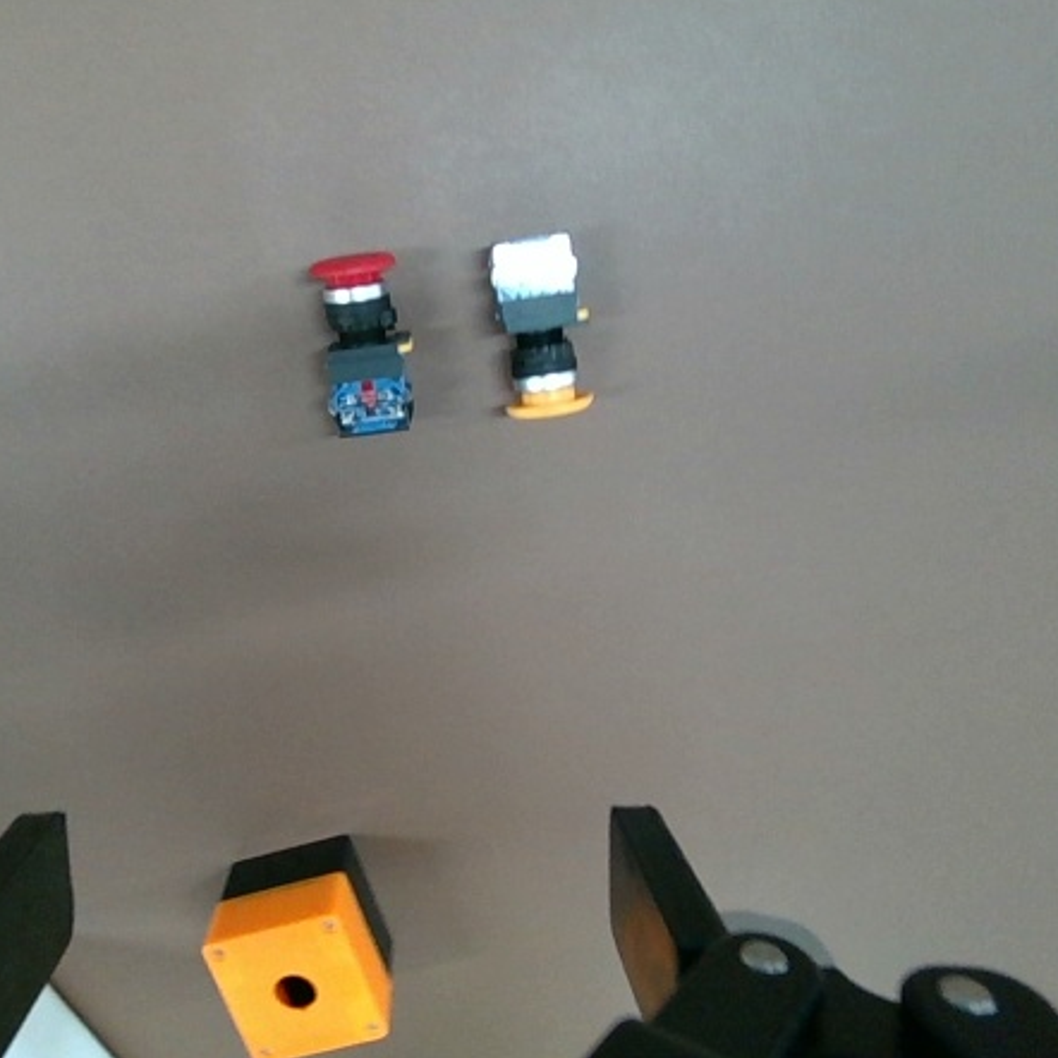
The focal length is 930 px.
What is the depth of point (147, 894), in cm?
51.9
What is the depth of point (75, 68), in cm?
40.2
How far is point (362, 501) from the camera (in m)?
0.450
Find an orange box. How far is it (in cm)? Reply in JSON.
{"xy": [302, 949], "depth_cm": 44.9}
